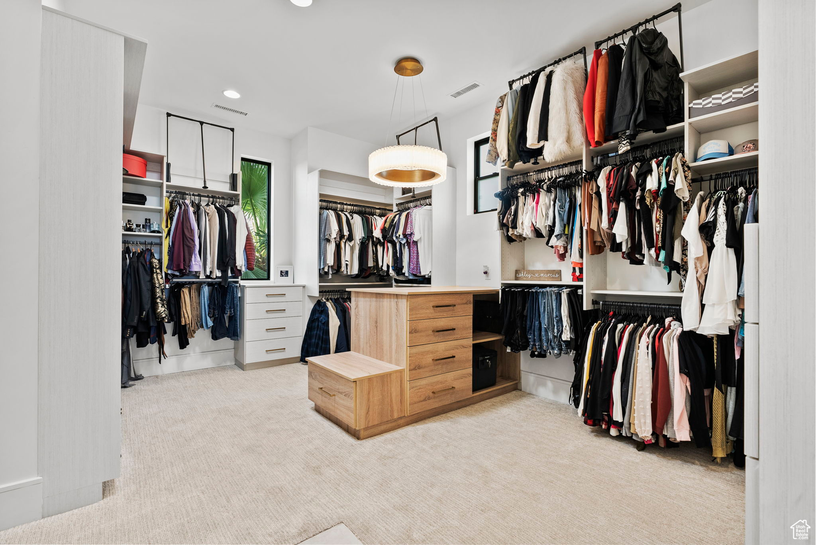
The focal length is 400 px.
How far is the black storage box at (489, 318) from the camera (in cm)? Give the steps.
Opposite edges: (488, 300), (488, 332)
Actual size ≈ 29.4 cm
Size in the image = 332 - 300 = 32 px
Distance from the camera = focal length × actual size / size in the image = 400 × 29.4 / 32 = 367.5 cm
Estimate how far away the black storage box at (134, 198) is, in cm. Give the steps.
Opposite edges: (122, 197), (146, 199)
Actual size ≈ 23.3 cm
Size in the image = √((146 - 122)² + (199 - 197)²) = 24 px
Distance from the camera = focal length × actual size / size in the image = 400 × 23.3 / 24 = 388.3 cm
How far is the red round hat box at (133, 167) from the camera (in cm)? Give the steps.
Opposite edges: (122, 165), (146, 165)
Actual size ≈ 22.5 cm
Size in the image = 146 - 122 = 24 px
Distance from the camera = focal length × actual size / size in the image = 400 × 22.5 / 24 = 375.0 cm
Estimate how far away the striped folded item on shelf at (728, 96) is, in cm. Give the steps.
Opposite edges: (689, 107), (758, 87)
Actual size ≈ 38.5 cm
Size in the image = √((758 - 689)² + (107 - 87)²) = 72 px
Distance from the camera = focal length × actual size / size in the image = 400 × 38.5 / 72 = 213.9 cm
